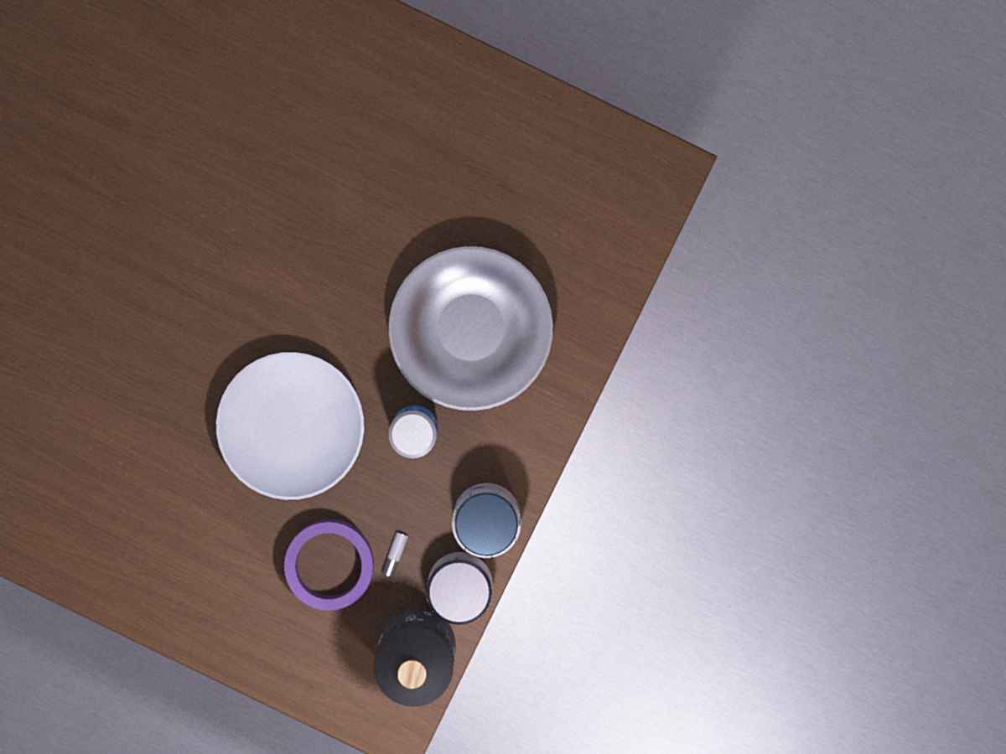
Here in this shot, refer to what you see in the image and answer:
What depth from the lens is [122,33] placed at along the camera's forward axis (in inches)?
199.29

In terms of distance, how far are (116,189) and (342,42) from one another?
1.011ft

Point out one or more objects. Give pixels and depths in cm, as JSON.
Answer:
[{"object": "jar", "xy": [486, 520], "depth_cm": 495.4}, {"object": "bottle", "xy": [415, 658], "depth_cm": 480.3}]

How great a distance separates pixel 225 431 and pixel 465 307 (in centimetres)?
30.9

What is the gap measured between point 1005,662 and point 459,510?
1.24 m

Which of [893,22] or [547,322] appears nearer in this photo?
[547,322]

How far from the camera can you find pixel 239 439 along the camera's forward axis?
506.8 centimetres

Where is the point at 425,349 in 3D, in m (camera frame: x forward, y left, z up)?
(5.068, 0.089, 0.031)

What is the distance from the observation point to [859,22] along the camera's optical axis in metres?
5.90

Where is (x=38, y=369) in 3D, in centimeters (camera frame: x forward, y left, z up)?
(507.8, 53.1, 0.8)

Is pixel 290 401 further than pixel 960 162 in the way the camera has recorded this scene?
No

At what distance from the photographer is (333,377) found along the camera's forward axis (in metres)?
5.05

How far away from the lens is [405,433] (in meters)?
4.95

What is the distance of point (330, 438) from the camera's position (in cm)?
507.5

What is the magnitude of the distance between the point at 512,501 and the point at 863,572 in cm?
107.7

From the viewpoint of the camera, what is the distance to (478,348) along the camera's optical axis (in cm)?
507.2

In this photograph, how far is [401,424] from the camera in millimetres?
4946
